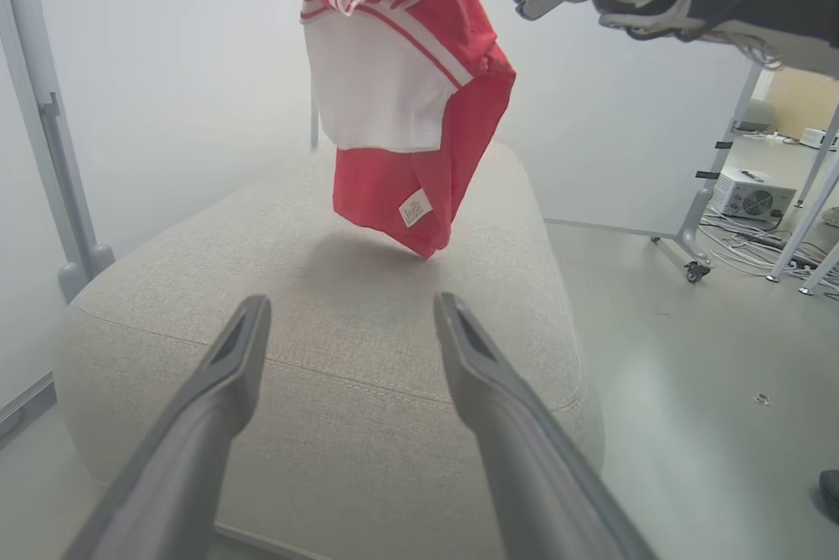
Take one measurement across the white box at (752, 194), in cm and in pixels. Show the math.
True size ~ 17.9 cm
Endpoints: (744, 218), (758, 179)
Size in the image = sqrt((758 - 744)**2 + (218 - 179)**2) = 41 px
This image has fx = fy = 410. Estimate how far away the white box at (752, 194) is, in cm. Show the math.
Distance from the camera = focal length * true size / size in the image = 410 * 17.9 / 41 = 179.0 cm
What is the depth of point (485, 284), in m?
0.430
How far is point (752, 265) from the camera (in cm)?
141.4
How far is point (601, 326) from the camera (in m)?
1.033
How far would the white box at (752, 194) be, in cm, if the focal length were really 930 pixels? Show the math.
Distance from the camera = focal length * true size / size in the image = 930 * 17.9 / 41 = 406.0 cm
